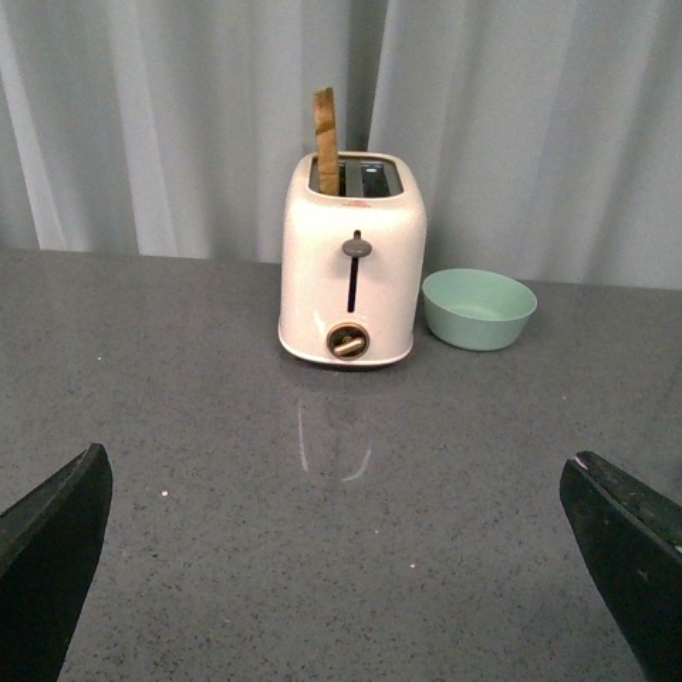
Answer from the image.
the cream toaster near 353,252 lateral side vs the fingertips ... right
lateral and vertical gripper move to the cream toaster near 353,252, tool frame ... right by 0.051 metres / down by 0.095 metres
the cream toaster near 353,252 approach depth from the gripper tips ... 0.365 metres
